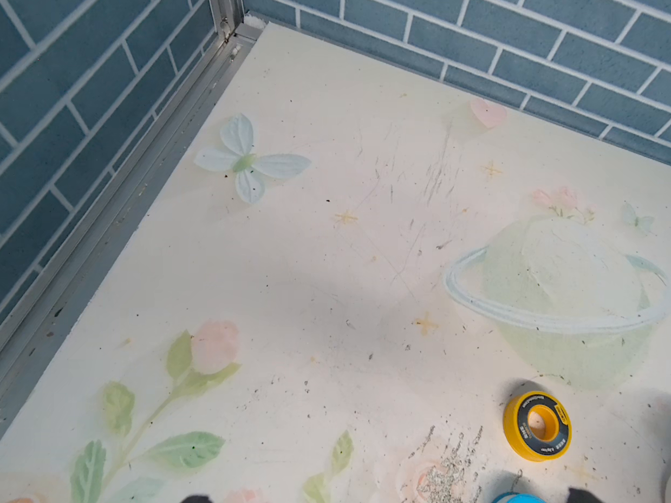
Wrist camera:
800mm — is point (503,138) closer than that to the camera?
Yes.
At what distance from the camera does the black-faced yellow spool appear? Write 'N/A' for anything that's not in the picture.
About 295mm.
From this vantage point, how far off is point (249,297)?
About 352mm.
